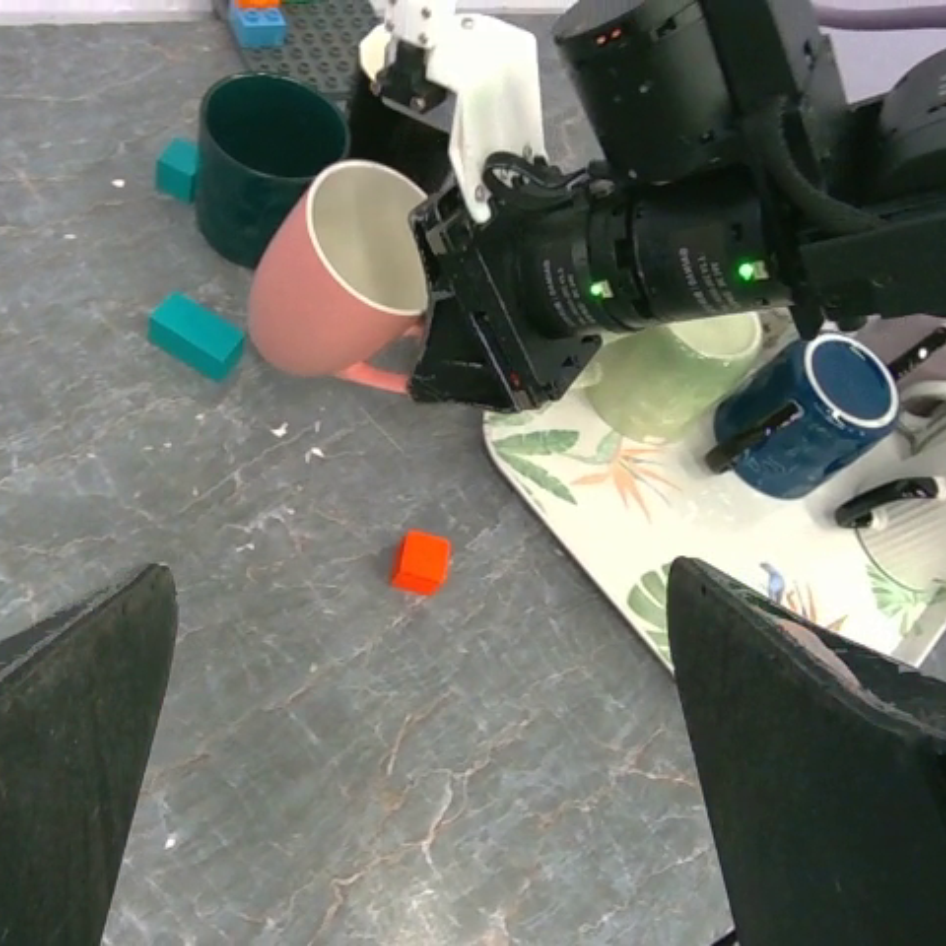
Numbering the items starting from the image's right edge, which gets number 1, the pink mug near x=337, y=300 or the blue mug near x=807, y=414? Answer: the blue mug
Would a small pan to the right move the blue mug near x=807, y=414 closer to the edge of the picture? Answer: no
